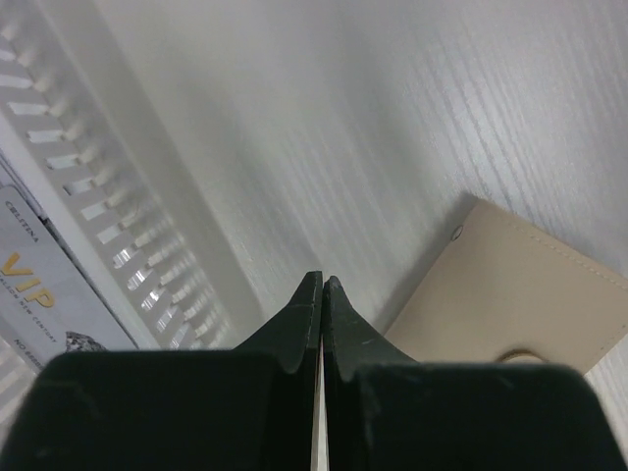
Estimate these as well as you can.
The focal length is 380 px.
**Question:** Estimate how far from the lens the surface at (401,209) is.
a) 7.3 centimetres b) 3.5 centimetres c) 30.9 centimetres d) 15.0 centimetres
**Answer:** d

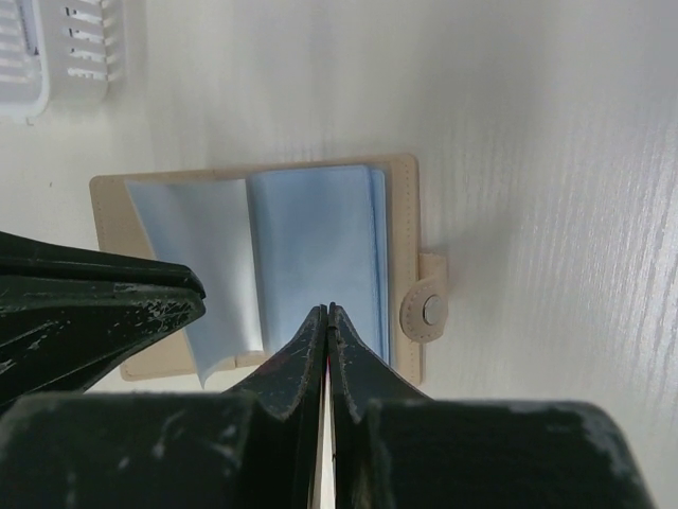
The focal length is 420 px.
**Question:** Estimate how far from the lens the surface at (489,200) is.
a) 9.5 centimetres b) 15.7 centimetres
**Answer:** b

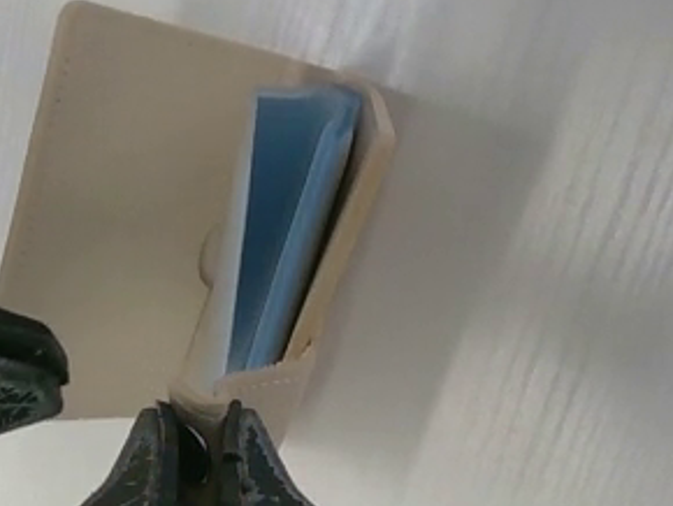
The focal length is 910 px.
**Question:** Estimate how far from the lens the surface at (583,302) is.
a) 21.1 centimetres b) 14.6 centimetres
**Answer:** a

